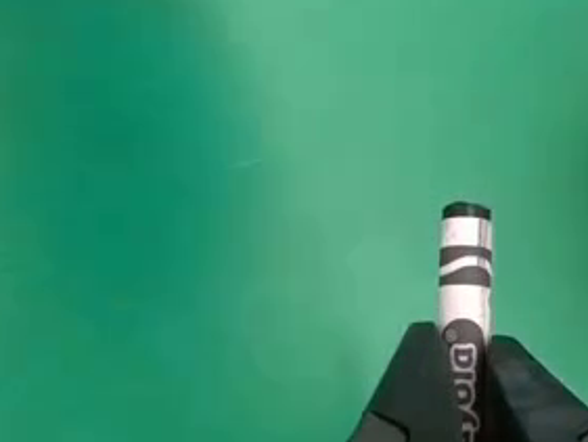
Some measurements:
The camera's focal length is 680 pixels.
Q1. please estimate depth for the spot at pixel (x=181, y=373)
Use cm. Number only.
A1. 19.6

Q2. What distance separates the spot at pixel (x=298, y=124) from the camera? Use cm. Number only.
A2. 22.1

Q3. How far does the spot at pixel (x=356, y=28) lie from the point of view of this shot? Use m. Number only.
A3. 0.232

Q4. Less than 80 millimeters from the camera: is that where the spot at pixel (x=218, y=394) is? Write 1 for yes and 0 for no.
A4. 0

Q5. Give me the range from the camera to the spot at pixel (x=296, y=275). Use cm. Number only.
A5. 20.4

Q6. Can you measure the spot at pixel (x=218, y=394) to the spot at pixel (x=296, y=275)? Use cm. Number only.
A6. 4.1

